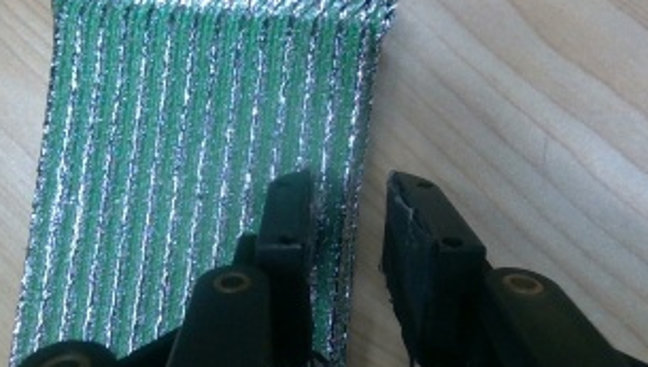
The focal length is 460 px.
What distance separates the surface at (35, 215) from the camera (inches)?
5.2 inches
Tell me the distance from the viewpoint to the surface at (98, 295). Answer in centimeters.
12.7 centimeters
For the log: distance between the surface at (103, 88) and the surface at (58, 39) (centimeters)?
2.0 centimeters
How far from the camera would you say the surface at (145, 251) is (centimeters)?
11.4 centimeters
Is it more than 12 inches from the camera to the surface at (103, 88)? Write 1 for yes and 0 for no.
0
